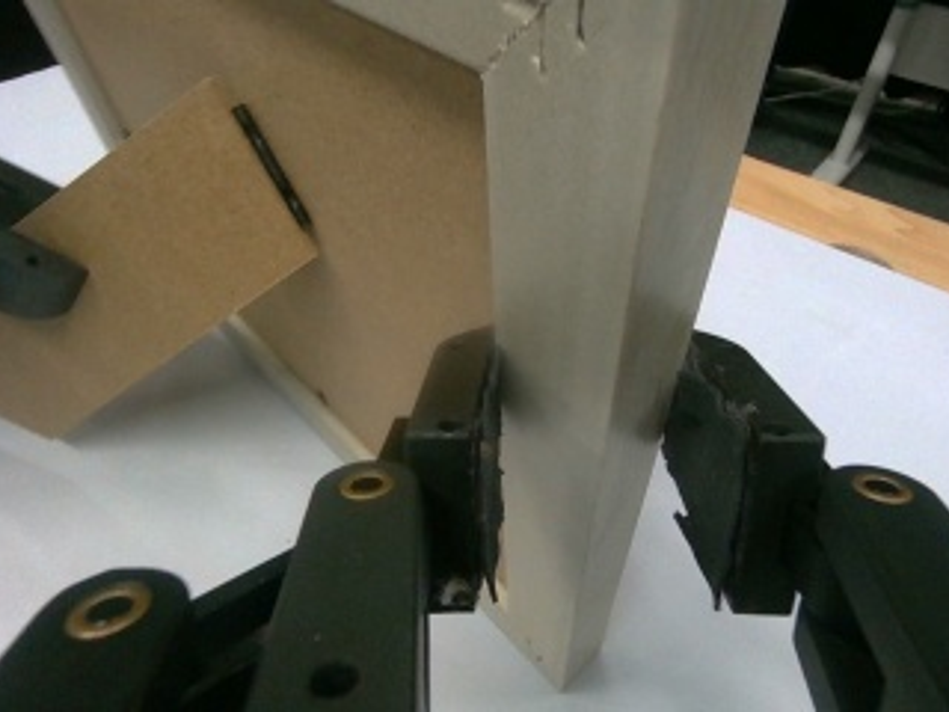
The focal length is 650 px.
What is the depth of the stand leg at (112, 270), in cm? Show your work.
True span ≈ 5.6 cm
Endpoints: (58, 194), (173, 356)
Span in the image = sqrt((173 - 58)^2 + (356 - 194)^2) = 199 px
Depth = focal length * true span / span in the image = 650 * 5.6 / 199 = 18.3 cm
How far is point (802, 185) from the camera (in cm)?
42.8
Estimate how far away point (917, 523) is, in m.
0.061
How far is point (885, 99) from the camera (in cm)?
175.9
